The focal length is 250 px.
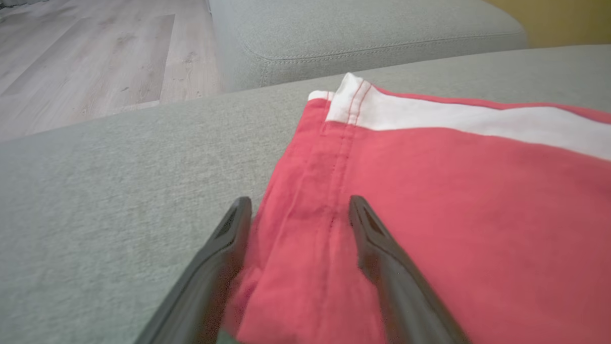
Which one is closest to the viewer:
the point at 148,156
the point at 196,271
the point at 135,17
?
the point at 196,271

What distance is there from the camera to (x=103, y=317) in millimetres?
79

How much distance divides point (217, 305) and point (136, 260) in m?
0.051

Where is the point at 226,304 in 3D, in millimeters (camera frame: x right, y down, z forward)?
(-26, 43, 78)

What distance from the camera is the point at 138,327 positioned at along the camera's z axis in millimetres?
77

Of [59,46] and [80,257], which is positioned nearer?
[80,257]

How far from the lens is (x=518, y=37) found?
0.457 metres

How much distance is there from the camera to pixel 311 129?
142mm

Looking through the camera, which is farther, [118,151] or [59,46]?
[59,46]

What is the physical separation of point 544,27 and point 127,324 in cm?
73.9

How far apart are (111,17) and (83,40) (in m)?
0.455

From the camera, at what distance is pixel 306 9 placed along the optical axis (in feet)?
1.391

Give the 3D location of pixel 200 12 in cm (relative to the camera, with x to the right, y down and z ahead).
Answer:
(-72.8, -111.2, 172.1)

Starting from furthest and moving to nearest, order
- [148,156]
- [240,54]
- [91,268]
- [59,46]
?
1. [59,46]
2. [240,54]
3. [148,156]
4. [91,268]

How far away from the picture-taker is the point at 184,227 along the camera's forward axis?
0.343ft

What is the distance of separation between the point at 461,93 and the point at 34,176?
0.286 metres

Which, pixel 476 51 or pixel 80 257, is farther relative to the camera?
pixel 476 51

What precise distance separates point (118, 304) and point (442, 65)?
0.931 ft

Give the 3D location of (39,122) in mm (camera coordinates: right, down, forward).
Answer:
(-965, -182, 837)

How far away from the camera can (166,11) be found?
1764mm

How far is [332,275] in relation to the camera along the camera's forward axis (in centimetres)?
8.3

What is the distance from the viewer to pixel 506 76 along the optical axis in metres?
0.209

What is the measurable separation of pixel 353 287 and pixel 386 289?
1.4 centimetres
